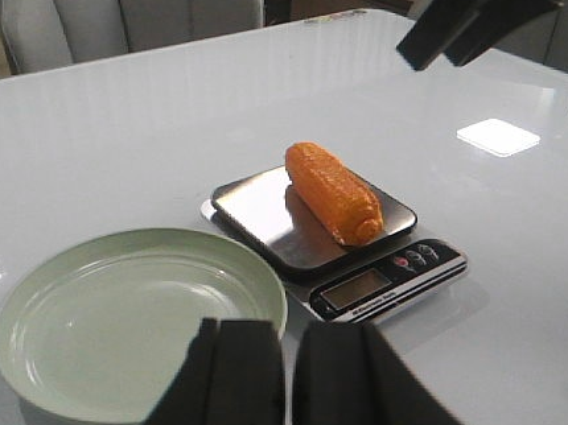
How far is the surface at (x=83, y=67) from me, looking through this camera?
I'd say 35.9 inches.

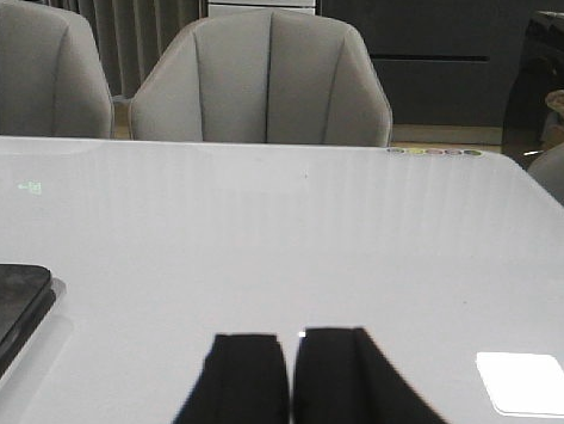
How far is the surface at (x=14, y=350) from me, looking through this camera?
I'd say 14.7 inches.

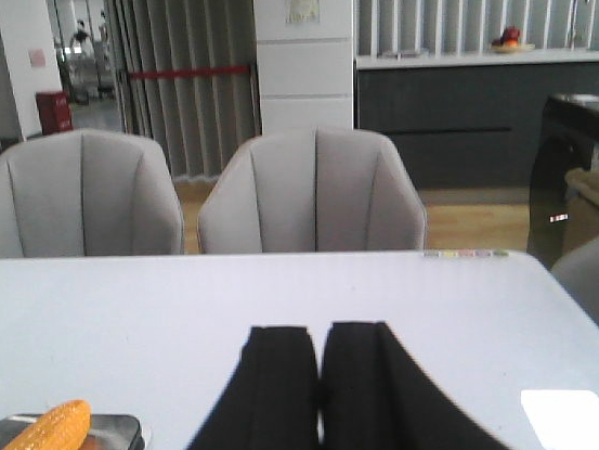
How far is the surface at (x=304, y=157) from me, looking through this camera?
I'd say 47.1 inches.

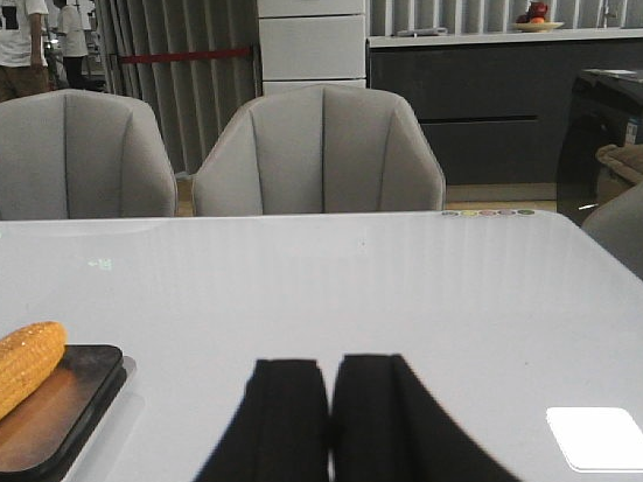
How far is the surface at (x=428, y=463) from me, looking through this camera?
I'd say 3.3 inches.

